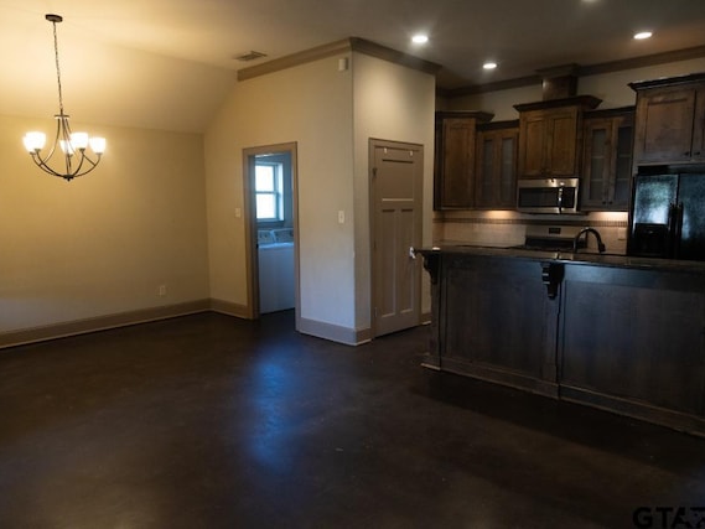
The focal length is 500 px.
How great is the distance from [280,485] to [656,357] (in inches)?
96.9

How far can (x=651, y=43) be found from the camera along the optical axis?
477 cm

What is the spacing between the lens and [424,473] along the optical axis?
2663 millimetres

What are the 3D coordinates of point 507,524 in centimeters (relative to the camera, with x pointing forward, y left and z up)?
(225, -70, -118)

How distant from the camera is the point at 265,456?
2866 millimetres

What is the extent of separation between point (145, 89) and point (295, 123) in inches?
65.0

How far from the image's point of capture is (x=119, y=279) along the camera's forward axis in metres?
5.81

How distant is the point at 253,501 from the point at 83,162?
4.52 meters

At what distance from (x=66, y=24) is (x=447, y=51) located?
3.43 metres

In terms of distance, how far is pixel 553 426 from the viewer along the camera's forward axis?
3209mm

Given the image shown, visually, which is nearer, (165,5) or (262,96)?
(165,5)

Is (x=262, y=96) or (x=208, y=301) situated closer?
(x=262, y=96)

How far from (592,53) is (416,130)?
6.28 feet

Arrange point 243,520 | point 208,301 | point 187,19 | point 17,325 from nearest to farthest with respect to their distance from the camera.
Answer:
1. point 243,520
2. point 187,19
3. point 17,325
4. point 208,301

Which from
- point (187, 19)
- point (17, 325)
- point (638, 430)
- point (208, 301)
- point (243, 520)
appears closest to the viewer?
point (243, 520)

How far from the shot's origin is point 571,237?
18.9 ft

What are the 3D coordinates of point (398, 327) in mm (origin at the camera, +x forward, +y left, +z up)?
(5449, -502, -692)

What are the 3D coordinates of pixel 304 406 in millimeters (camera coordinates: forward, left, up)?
(3549, 344, -1015)

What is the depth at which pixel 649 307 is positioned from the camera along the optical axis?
3.19 meters

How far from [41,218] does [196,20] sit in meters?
2.72

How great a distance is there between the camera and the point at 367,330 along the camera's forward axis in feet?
16.7

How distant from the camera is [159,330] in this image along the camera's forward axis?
5714mm

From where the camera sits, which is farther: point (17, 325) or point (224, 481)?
point (17, 325)
